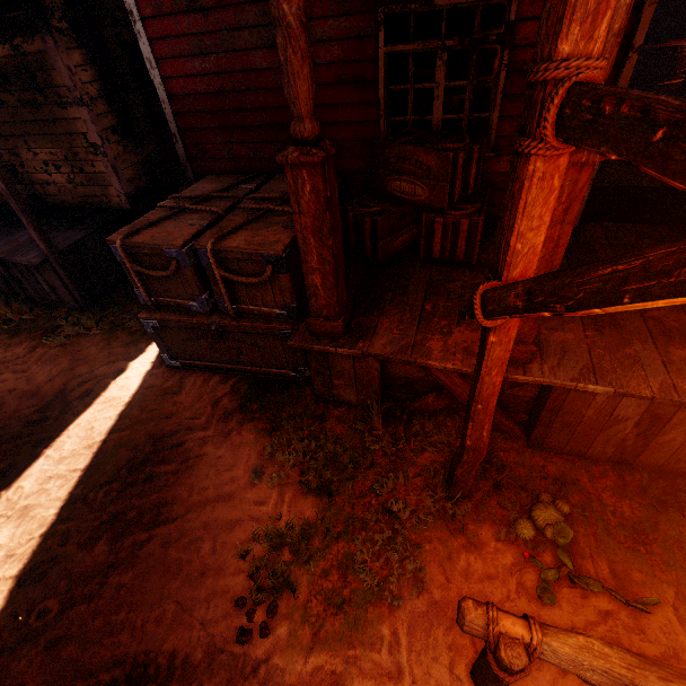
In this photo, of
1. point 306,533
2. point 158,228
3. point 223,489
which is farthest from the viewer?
point 158,228

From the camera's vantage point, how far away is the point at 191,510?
3.40 meters

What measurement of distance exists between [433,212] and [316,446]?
113 inches

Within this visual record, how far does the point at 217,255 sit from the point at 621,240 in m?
4.66

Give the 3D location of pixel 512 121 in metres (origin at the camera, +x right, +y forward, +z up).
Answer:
(2.01, 4.26, 2.62)

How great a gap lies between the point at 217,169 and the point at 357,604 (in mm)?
6043

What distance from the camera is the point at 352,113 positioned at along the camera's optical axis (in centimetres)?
468

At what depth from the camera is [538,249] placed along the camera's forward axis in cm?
164

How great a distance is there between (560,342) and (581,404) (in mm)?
550

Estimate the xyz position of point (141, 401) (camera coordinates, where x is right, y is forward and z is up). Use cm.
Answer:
(-251, 447, -72)

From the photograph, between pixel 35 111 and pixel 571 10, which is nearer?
pixel 571 10

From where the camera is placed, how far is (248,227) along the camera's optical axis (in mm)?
3699

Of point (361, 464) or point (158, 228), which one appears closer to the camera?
point (361, 464)

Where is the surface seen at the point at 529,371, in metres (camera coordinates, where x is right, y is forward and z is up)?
(1.53, 2.99, -0.23)

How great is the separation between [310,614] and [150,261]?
364 centimetres

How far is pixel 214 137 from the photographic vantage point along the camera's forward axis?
17.8 feet

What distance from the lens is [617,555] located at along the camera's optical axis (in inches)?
112

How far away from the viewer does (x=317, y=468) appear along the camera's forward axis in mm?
3584

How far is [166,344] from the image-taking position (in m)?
4.59

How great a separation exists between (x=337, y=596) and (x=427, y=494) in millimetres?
1089

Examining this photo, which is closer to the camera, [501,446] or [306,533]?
[306,533]

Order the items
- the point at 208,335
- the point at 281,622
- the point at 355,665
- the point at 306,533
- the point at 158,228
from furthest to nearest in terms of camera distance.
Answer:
the point at 208,335, the point at 158,228, the point at 306,533, the point at 281,622, the point at 355,665

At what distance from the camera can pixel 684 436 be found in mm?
2933
